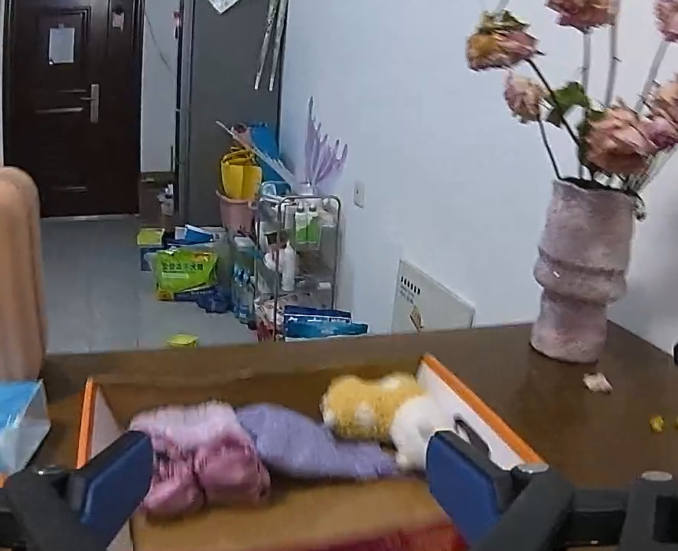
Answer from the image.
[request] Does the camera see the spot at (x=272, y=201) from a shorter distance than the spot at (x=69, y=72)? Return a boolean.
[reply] true
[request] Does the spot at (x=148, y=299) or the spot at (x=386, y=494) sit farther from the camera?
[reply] the spot at (x=148, y=299)
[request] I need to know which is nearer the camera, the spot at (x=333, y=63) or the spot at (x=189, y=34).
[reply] the spot at (x=333, y=63)
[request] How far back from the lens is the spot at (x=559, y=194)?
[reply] 0.72 meters
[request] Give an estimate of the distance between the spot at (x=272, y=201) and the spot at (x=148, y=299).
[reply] 1.04 meters
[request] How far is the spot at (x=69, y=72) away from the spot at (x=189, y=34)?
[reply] 1.97 meters
